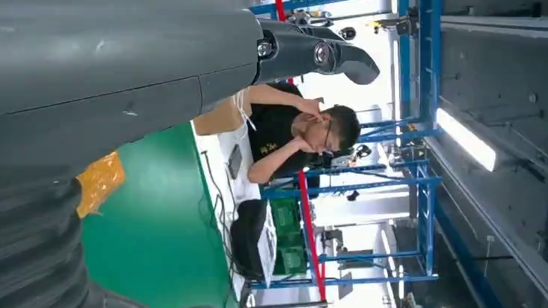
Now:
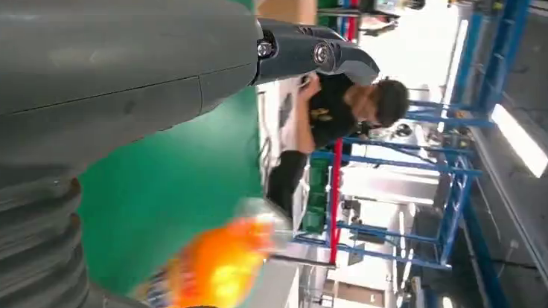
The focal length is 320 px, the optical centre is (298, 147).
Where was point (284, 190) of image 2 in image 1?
[247, 242]
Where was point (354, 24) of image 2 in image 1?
hidden
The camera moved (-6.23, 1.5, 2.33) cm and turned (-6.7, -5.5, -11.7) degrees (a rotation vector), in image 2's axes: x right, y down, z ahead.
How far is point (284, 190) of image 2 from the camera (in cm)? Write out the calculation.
Match in image 1: (247, 242)
Lens distortion: small
With the camera's turn undone = (247, 242) rotated by (6.7, 5.5, 11.7) degrees = (265, 193)
Disparity in x = 265 - 284 = -19 px
Pixels from centre = 265 - 298 = -33 px
Depth = (focal length * move right - pixels from centre * move ahead) / disparity = (320 * (-6.23) - (-33) * 2.33) / (-19) = (-1993.6 - (-76.89)) / (-19) = -1916.71 / (-19) = 100.9 cm
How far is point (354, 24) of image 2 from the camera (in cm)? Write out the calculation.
Match in image 1: hidden, so can't triangulate
Depth: about 207.9 cm
